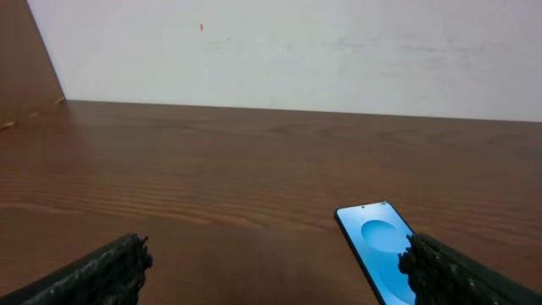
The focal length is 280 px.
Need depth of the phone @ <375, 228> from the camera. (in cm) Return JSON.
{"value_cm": 31.0}

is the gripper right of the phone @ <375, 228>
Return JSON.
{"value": false}

